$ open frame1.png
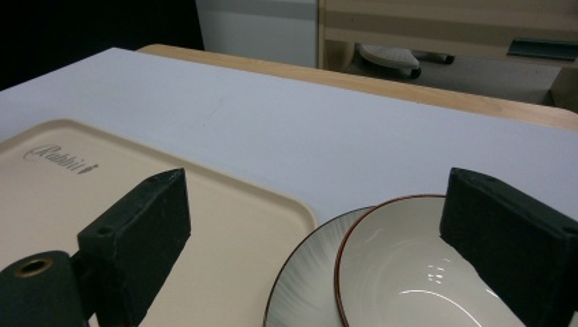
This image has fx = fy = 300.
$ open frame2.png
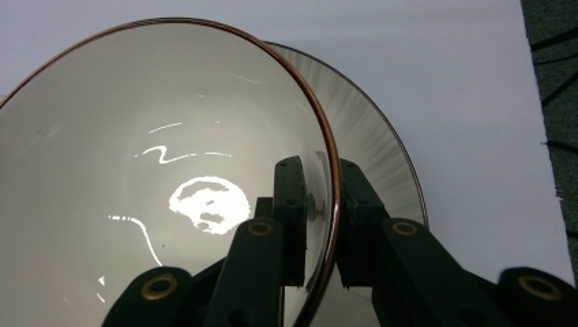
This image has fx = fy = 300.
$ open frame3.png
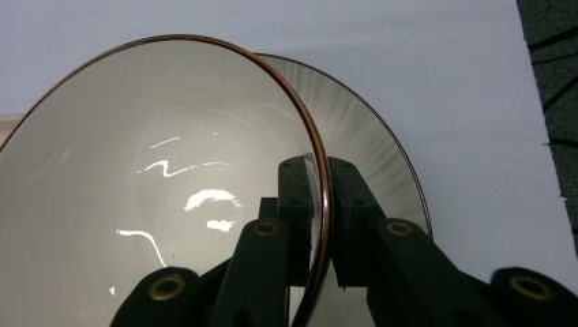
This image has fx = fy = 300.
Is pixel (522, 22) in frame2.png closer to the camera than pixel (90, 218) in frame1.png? yes
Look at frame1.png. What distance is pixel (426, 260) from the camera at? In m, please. 0.183
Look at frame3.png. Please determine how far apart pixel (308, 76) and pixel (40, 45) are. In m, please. 0.222
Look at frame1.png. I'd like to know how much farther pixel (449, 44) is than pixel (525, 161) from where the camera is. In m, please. 0.922
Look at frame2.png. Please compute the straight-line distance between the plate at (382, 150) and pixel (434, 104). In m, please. 0.048
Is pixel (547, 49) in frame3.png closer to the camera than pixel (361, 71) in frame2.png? no
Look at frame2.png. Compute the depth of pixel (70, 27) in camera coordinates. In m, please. 0.207
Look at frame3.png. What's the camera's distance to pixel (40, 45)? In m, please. 0.223
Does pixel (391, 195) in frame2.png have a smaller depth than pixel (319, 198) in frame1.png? yes
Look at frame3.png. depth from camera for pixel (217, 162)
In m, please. 0.140
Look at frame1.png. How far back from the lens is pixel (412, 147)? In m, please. 0.312
